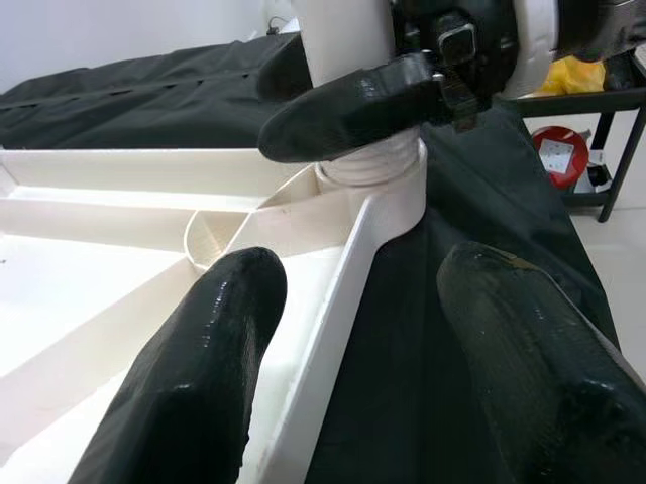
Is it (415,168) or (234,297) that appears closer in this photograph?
(234,297)

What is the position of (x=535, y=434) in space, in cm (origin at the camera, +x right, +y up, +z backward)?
(3.2, -2.9, -6.2)

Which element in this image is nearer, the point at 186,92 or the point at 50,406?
the point at 50,406

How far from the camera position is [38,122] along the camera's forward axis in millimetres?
413

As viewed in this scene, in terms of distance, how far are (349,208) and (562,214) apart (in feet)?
0.341

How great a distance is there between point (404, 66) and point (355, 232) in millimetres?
60

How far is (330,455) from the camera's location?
0.126 meters

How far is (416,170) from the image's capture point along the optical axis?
0.578ft

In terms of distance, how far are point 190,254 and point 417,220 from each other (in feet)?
0.350

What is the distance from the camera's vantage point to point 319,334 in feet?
0.389

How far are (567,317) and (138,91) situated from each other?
0.454m

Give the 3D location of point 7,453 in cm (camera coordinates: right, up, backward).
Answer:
(-11.6, -7.7, -14.8)

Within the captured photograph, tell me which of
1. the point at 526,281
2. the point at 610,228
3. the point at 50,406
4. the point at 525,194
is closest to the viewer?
the point at 526,281

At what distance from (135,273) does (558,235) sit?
0.211 meters

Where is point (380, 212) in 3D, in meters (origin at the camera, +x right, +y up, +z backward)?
(0.024, 0.013, -0.180)

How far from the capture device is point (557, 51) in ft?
0.456

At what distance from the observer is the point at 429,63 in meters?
0.135

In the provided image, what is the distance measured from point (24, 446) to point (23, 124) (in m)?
0.394

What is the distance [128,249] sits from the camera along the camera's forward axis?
0.777 feet

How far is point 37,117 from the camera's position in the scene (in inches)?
16.88

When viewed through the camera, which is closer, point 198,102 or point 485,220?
point 485,220

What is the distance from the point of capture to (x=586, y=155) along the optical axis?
890 mm

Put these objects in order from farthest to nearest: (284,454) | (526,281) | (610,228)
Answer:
(610,228) → (284,454) → (526,281)
